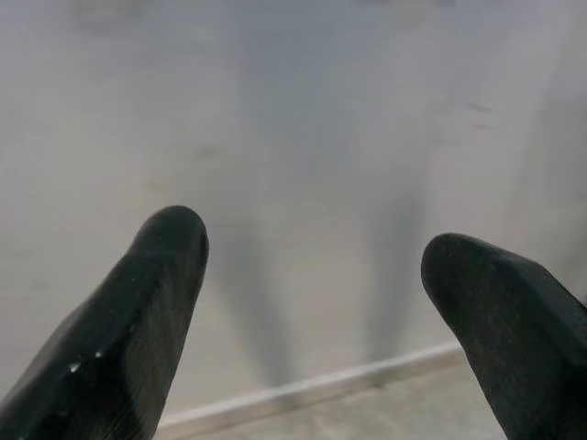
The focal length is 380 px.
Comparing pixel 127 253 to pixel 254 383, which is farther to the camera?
pixel 254 383

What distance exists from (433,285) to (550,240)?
81.2 centimetres

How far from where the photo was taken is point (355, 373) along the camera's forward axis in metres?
0.831

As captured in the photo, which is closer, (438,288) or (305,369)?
(438,288)

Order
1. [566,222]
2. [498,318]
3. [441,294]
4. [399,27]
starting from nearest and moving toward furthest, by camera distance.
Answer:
1. [498,318]
2. [441,294]
3. [399,27]
4. [566,222]

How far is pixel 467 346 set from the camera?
8.6 cm

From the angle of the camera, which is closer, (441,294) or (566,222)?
(441,294)

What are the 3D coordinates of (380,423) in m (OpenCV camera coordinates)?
(0.186, 0.451, 0.818)

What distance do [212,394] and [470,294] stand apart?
2.634 ft

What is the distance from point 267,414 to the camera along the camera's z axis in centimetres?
84.3

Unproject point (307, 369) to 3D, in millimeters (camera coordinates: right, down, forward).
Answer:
(26, 322, 796)

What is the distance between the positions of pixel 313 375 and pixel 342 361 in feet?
0.235

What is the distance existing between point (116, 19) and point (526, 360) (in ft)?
1.292

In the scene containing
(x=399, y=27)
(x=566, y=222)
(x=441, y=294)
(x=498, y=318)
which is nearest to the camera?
(x=498, y=318)

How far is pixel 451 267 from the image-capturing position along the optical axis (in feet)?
0.303

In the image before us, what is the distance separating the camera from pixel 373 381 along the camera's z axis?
2.812 feet

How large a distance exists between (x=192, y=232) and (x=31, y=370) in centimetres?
4.3

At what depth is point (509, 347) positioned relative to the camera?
0.229 ft

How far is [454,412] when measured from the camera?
819 millimetres

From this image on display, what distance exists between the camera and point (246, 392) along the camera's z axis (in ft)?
2.618

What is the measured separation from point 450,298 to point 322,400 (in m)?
0.859

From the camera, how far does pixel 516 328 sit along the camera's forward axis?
0.068m

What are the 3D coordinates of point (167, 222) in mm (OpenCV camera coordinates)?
(-31, 1, 92)
